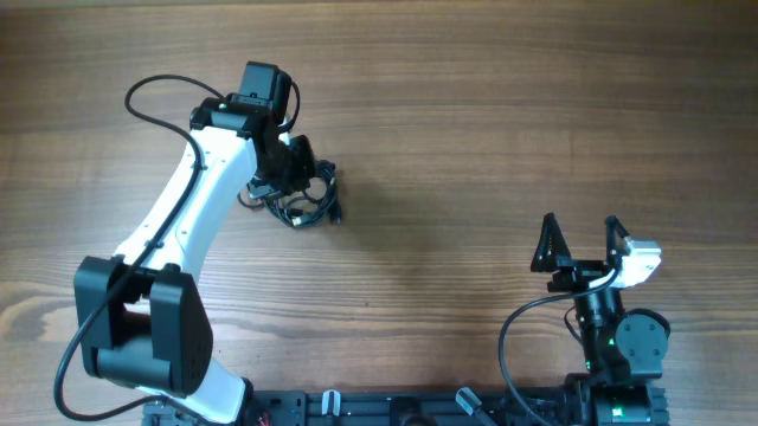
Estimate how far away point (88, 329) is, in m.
0.442
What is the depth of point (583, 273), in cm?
67.1
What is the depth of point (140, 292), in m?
0.471
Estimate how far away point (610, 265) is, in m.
0.756
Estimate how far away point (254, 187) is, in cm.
75.1
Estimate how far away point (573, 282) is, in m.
0.683
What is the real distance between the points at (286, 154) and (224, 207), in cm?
18.6
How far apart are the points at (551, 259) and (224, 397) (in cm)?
43.2
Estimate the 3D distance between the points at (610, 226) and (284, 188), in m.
0.456
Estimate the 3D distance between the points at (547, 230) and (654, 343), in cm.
20.0
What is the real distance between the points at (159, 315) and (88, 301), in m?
0.059
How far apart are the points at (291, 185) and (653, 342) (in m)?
0.479
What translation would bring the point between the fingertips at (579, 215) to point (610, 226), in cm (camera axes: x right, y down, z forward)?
4.7, 1.5, 0.9
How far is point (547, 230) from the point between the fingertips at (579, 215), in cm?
5.5
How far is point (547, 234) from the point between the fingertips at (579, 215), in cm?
5.8
